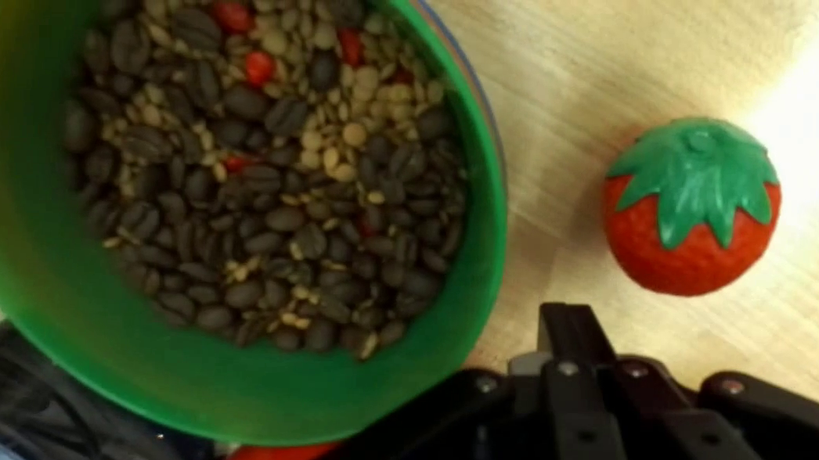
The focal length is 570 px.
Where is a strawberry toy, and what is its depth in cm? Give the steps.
Pixel: (693, 192)
Opposite edges: (660, 127), (722, 287)
Span in the image = √((722 − 660)² + (287 − 127)²) = 172 px
Real span ≈ 4.1 cm
Distance = focal length × real span ÷ span in the image = 570 × 4.1 ÷ 172 = 13.6 cm
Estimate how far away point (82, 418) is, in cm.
18.0
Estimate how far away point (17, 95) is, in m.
0.123
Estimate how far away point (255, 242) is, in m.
0.155
